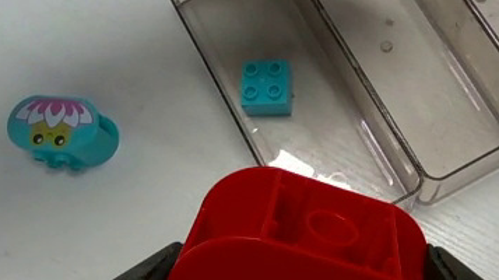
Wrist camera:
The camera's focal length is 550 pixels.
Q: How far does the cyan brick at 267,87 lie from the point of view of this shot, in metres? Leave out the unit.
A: 0.364
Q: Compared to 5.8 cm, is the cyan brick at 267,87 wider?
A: no
